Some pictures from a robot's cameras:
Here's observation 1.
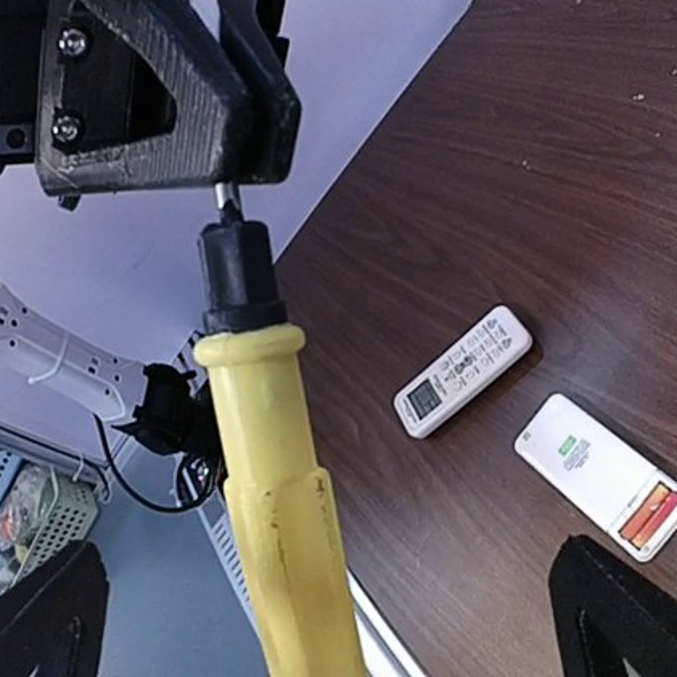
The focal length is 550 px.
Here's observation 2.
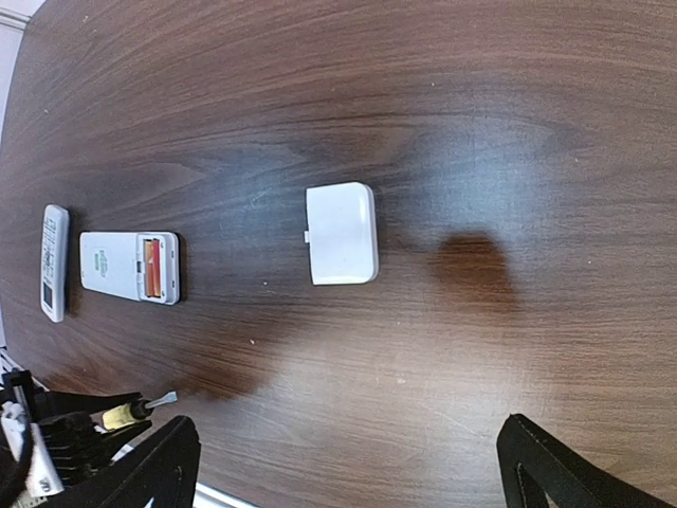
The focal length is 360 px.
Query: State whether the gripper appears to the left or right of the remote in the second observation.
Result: right
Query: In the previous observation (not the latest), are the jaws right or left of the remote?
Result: left
